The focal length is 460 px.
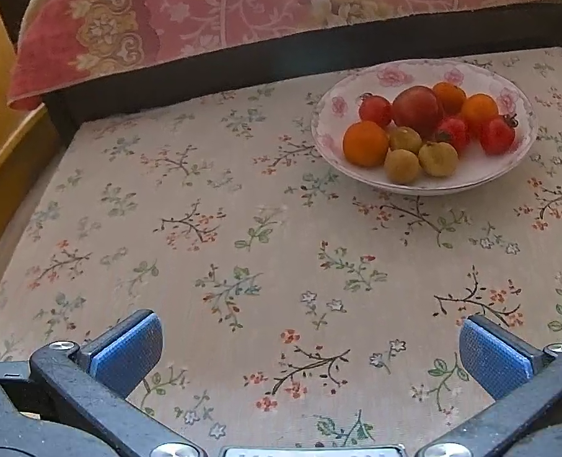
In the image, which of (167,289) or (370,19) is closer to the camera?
(167,289)

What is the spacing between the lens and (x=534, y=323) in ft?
0.792

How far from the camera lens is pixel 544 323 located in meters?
0.240

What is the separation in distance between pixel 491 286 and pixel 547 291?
38mm

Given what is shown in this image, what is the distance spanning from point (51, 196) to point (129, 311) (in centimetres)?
18.9

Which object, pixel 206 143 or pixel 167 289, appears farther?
pixel 206 143

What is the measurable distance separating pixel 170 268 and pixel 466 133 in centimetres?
24.5

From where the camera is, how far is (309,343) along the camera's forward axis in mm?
269

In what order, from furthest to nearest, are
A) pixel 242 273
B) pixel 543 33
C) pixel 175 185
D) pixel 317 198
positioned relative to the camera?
pixel 543 33 → pixel 175 185 → pixel 317 198 → pixel 242 273

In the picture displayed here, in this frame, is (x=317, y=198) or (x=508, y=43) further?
(x=508, y=43)

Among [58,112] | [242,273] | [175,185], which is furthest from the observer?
[58,112]

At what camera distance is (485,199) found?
31.6 centimetres

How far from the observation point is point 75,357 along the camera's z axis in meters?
0.100

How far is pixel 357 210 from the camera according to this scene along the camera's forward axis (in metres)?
0.336

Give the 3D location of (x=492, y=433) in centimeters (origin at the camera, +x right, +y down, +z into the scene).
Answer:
(3.2, 3.2, 6.1)

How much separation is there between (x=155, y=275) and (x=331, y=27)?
303 millimetres

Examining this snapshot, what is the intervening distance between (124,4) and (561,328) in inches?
19.71

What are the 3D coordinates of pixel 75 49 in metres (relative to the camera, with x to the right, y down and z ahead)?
(-0.233, -0.196, 0.454)

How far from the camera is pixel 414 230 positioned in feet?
1.025

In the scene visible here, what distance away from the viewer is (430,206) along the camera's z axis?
1.061 ft

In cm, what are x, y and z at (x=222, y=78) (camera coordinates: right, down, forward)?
(-6.6, -16.3, 48.8)

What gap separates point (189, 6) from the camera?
44.5 cm

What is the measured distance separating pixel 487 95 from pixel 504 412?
1.200 ft
